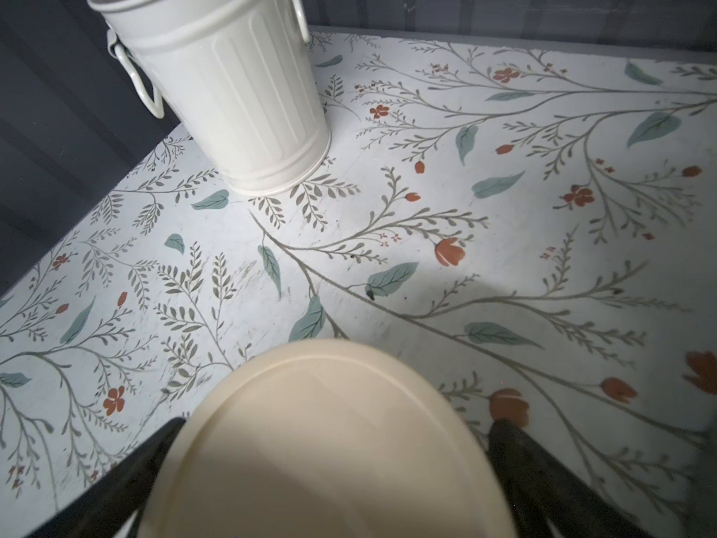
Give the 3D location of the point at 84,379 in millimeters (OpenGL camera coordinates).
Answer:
(-164, -62, -172)

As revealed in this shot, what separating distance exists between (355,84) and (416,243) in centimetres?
16.0

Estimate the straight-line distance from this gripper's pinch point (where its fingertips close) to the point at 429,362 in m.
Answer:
0.059

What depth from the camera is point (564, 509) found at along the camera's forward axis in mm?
70

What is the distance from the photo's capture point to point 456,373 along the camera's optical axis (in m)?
0.137

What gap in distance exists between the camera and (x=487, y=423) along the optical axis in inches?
4.96

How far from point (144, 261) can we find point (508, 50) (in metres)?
0.307

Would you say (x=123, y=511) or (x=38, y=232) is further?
(x=38, y=232)

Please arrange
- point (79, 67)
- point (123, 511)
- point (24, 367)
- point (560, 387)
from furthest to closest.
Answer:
point (79, 67)
point (24, 367)
point (560, 387)
point (123, 511)

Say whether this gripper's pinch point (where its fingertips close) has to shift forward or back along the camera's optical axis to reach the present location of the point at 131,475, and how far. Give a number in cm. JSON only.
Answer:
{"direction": "back", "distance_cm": 2.9}

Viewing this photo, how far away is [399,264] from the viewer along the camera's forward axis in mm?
167

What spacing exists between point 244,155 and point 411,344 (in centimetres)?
13.2

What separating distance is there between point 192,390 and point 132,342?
57mm

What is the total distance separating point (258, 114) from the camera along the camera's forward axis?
5.91 inches

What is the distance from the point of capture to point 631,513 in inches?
4.23

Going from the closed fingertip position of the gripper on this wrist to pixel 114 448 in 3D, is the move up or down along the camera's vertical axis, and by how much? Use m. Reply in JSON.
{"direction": "down", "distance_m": 0.037}

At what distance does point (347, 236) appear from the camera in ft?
0.598

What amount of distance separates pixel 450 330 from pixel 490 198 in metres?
0.077

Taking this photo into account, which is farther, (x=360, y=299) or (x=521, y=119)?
(x=521, y=119)

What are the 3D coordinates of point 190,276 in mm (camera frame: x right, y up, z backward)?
(-110, -5, -192)

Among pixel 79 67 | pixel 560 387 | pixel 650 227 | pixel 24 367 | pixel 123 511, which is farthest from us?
pixel 79 67

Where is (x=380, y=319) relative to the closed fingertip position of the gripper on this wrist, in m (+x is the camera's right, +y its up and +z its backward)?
(0.015, 0.025, -0.059)

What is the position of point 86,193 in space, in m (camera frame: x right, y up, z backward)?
(-0.277, 0.072, -0.291)

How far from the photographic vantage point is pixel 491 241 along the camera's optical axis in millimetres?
163

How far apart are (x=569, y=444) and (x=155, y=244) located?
0.849 ft

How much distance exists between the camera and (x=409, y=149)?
0.206 metres

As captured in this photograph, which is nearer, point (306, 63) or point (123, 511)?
point (123, 511)
